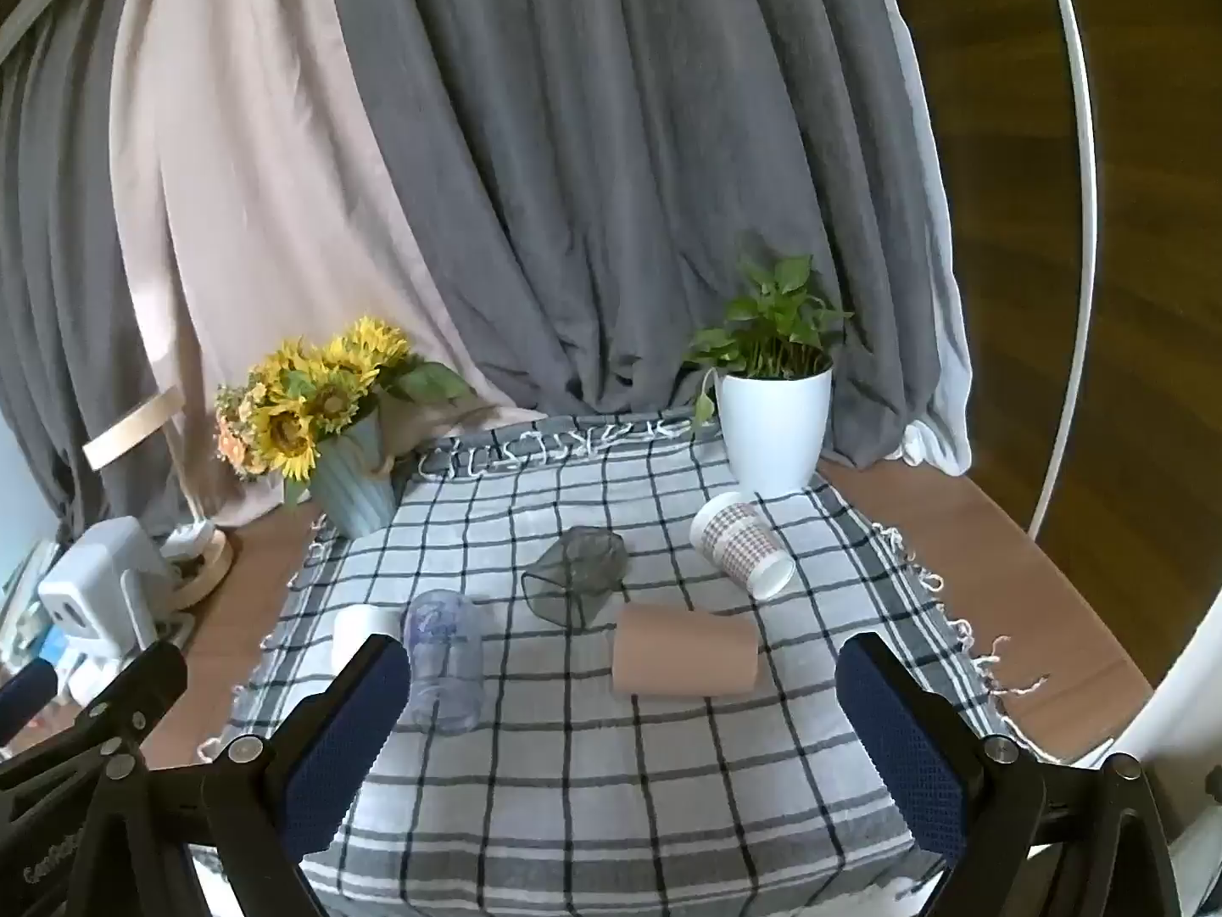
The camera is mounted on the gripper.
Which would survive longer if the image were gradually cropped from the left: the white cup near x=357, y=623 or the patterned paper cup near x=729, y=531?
the patterned paper cup

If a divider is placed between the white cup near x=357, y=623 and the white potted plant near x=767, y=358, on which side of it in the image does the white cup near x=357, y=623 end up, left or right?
left

